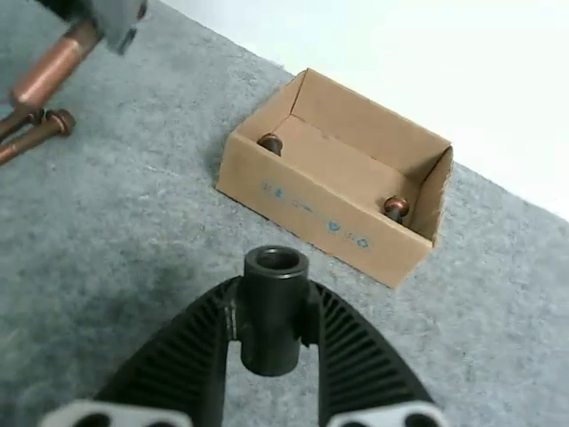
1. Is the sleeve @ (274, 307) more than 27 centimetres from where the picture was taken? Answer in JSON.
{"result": false}
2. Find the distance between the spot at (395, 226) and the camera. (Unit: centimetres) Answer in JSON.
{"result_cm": 26}
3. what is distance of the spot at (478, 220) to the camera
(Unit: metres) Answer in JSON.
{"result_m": 0.39}
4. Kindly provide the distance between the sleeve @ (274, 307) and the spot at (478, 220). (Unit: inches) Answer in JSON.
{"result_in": 13}
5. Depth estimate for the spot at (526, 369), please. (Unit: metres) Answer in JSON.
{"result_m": 0.27}
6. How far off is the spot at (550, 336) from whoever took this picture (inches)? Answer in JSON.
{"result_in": 12}
